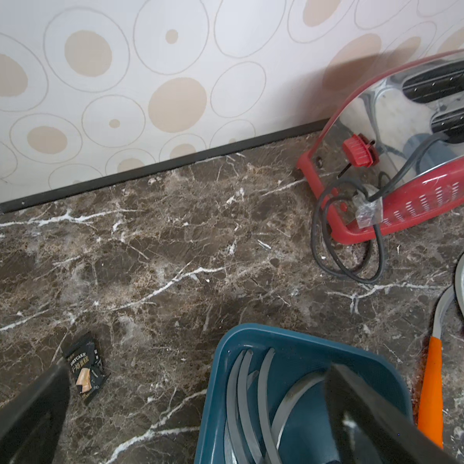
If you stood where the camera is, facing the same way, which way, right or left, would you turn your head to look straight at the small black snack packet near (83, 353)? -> Left
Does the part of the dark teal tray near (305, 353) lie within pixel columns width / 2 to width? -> Yes
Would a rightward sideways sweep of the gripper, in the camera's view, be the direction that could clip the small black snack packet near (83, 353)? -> No
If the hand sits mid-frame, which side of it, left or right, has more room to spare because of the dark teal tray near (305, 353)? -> Left
